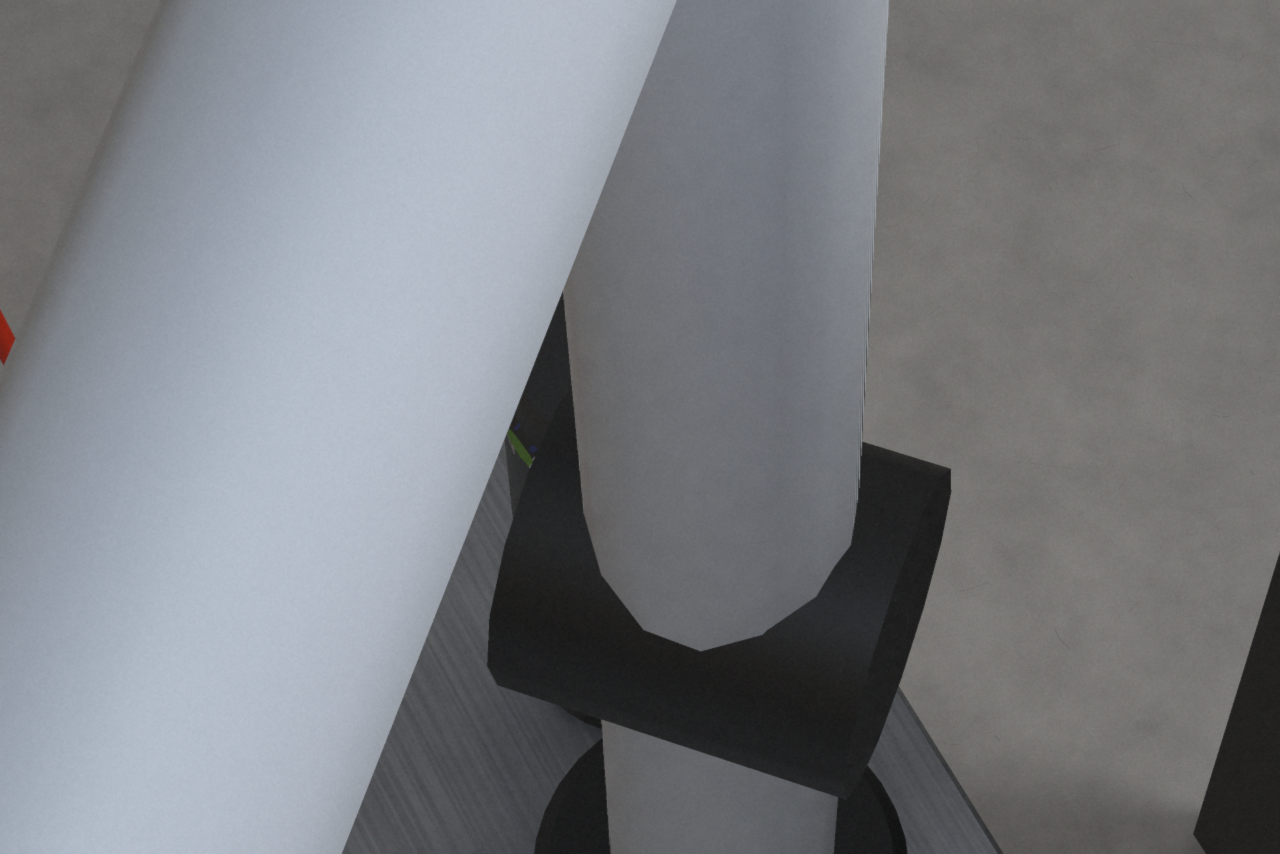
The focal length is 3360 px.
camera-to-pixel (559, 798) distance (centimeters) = 86.1
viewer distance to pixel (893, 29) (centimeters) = 201.4
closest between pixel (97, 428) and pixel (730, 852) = pixel (97, 428)
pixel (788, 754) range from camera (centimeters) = 69.1
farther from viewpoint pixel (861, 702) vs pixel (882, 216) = pixel (882, 216)
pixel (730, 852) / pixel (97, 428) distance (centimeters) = 43.5
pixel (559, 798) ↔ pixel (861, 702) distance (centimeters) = 19.7
